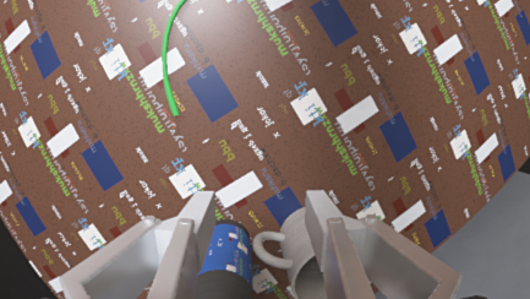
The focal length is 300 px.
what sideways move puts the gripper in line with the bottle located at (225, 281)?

left 1.1 inches

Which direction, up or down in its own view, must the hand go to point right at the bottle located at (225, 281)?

down

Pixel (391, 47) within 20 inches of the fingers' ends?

yes

